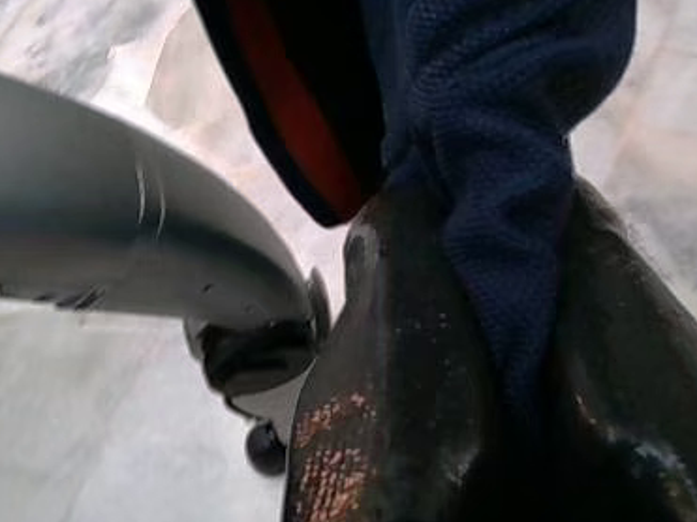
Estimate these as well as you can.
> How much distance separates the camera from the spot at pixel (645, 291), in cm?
6.0
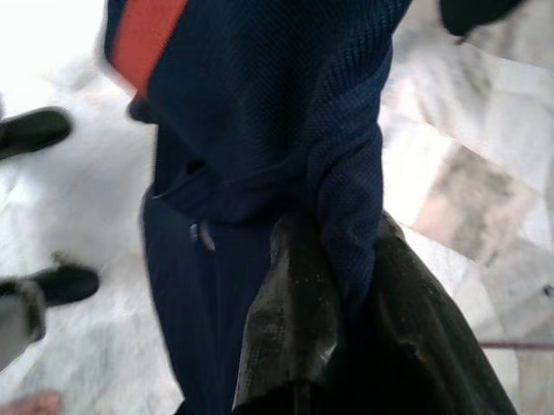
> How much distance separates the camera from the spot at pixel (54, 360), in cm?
64.4
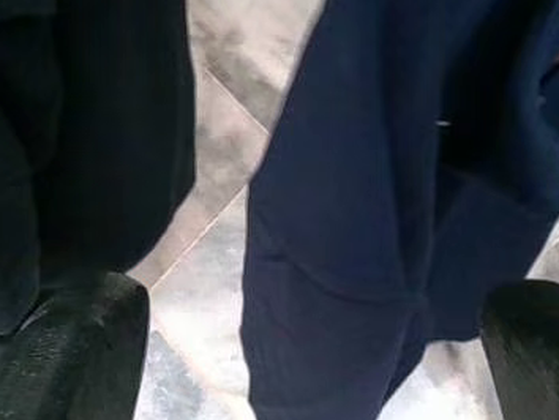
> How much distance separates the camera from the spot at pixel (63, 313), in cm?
7.5
